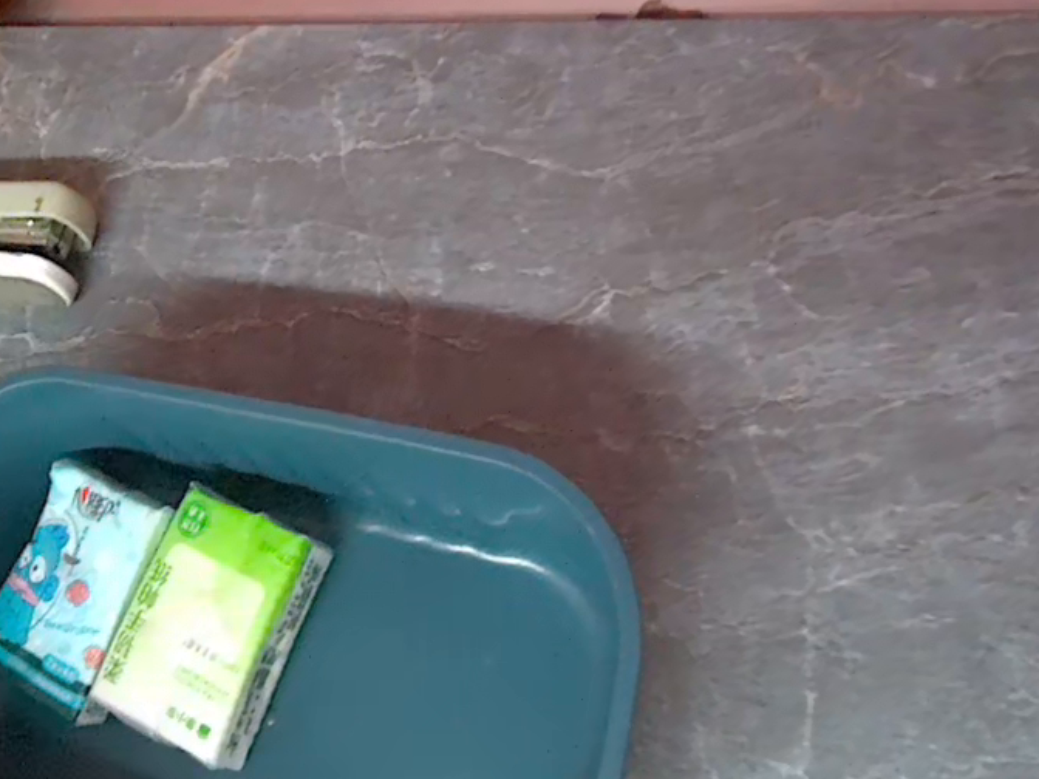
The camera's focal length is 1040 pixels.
Let's figure out how wide the green packet at <234, 575> is.
Answer: 5.4 cm.
